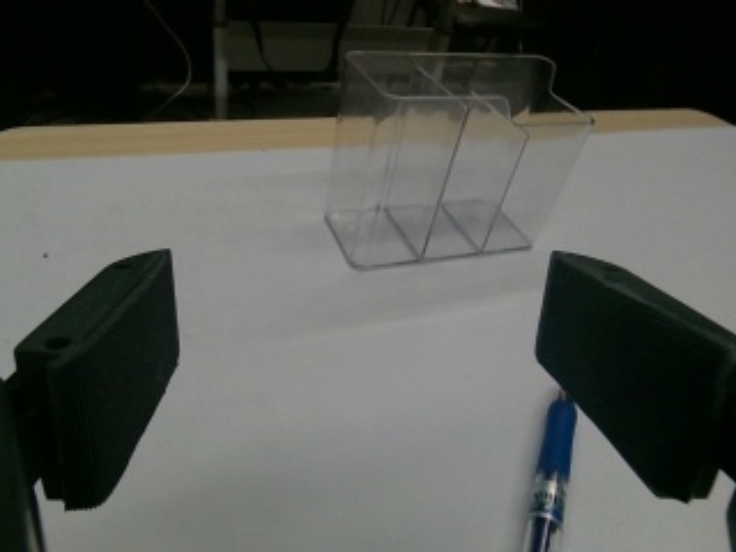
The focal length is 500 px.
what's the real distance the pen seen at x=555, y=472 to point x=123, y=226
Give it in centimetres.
25.1

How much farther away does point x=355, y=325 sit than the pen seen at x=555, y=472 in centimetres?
5.2

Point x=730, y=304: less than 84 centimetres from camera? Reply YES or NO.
YES.

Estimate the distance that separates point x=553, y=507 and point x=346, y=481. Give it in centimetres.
7.7

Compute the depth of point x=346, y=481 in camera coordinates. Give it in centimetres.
19.0

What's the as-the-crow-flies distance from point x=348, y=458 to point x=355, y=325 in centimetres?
7.3

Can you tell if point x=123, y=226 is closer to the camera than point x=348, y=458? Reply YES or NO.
NO.

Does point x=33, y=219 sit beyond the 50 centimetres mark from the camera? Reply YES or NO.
NO.

